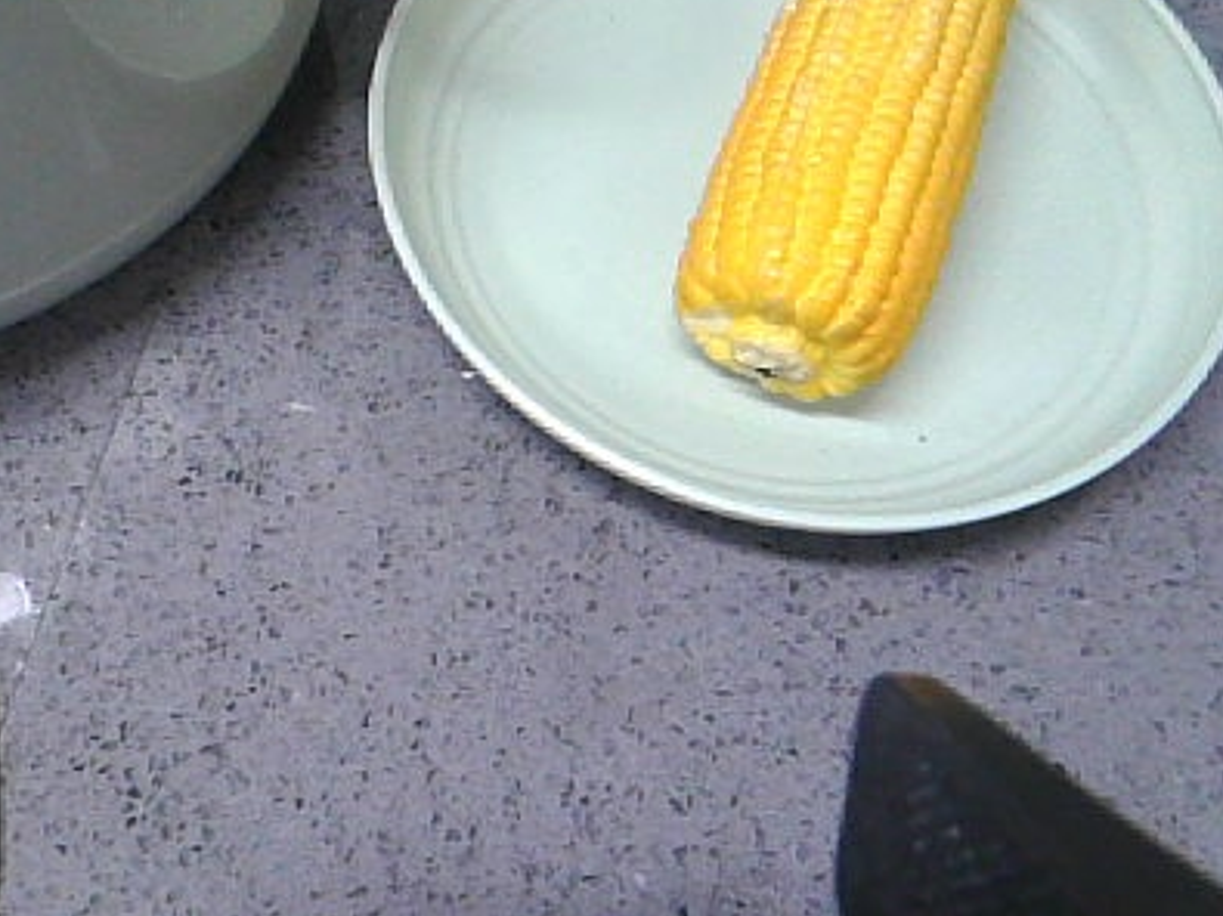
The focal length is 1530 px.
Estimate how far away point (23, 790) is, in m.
0.297
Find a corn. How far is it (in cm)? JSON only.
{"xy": [812, 261], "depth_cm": 30.5}
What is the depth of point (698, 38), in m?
0.383
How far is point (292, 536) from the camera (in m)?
0.323
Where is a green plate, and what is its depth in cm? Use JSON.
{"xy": [571, 44], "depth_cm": 37.7}
